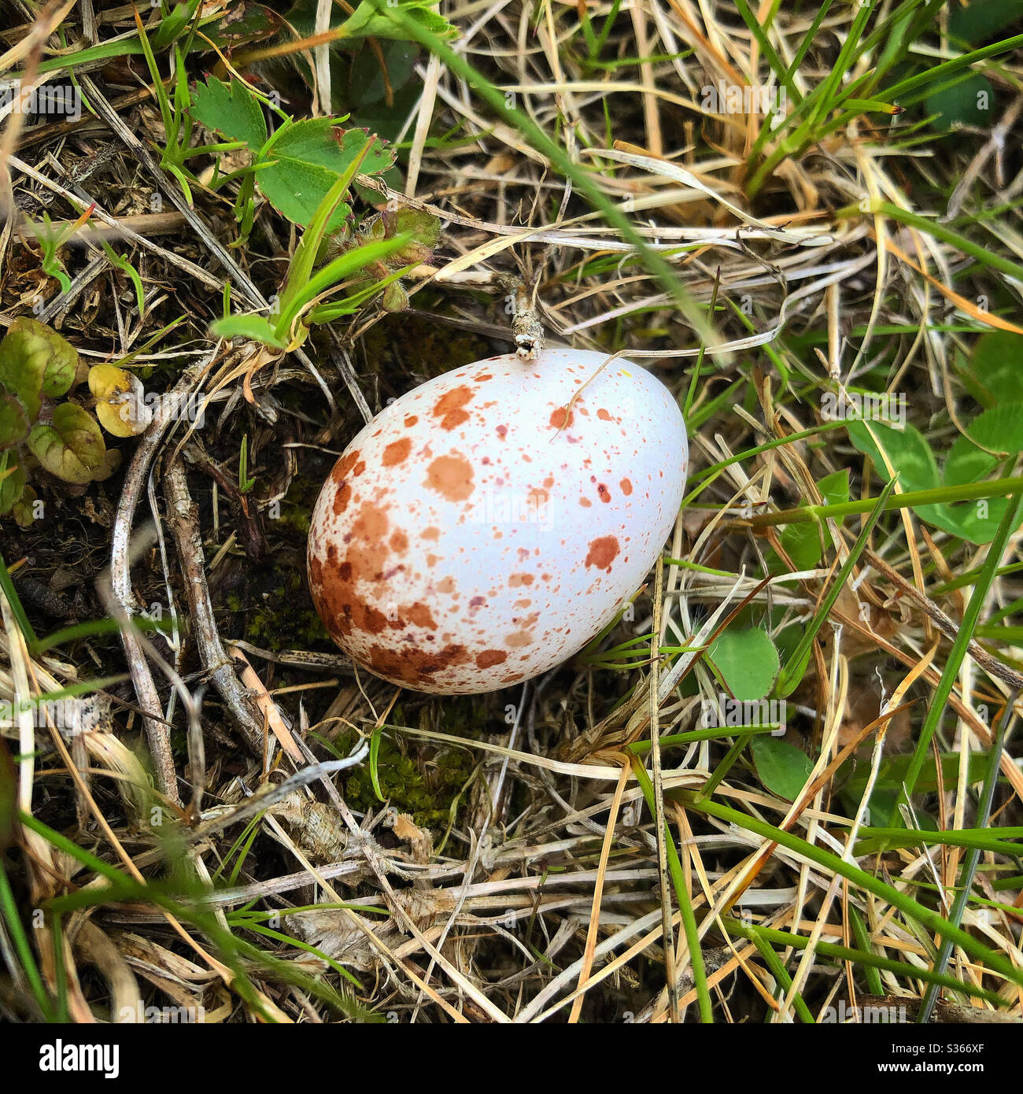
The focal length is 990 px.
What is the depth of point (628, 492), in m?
0.044
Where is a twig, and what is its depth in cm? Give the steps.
Pixel: (206, 608)
Edges: (171, 462), (256, 755)
Apparent size = sqrt((256 - 171)^2 + (755 - 462)^2) = 305 px
Real size: about 1.5 cm
Depth = focal length * real size / apparent size = 990 * 1.5 / 305 = 4.9 cm
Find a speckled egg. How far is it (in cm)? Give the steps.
Pixel: (496, 519)
Edges: (331, 634), (670, 395)
Apparent size = sqrt((670 - 331)^2 + (634 - 395)^2) = 415 px
Real size: about 1.8 cm
Depth = focal length * real size / apparent size = 990 * 1.8 / 415 = 4.3 cm
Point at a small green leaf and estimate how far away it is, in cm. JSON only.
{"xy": [316, 168], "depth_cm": 4.5}
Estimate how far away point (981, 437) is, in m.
0.055
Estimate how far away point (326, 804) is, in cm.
4.8
